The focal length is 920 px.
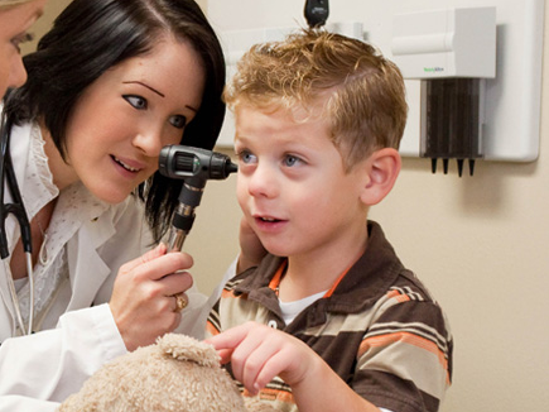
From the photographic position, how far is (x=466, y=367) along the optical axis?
1.76 m

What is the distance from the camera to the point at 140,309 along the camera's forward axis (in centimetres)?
128

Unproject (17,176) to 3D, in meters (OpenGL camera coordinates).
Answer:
(-0.44, 0.05, -1.54)

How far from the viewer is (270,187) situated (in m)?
1.16

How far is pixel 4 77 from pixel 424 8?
3.11 ft

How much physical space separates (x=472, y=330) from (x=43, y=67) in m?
0.89

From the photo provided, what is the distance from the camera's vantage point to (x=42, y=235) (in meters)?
1.64

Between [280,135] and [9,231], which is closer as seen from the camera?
[280,135]

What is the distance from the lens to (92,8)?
59.6 inches

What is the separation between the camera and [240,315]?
50.4 inches

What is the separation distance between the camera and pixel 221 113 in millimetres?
1624

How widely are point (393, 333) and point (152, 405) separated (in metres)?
0.32

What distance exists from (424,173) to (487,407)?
16.9 inches

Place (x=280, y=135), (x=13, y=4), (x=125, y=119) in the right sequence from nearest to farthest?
1. (x=13, y=4)
2. (x=280, y=135)
3. (x=125, y=119)

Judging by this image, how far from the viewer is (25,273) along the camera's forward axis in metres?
1.60

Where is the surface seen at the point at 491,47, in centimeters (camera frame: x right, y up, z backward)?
(34, 26, -159)

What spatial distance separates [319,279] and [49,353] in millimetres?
404

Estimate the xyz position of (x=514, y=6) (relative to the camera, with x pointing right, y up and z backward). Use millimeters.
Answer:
(377, 320, -1590)

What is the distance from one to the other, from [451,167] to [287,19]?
509 mm

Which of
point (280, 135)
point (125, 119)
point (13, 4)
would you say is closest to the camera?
point (13, 4)

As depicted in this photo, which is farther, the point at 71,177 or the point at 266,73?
the point at 71,177

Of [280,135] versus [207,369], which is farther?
[280,135]

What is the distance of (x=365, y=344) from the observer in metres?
1.10
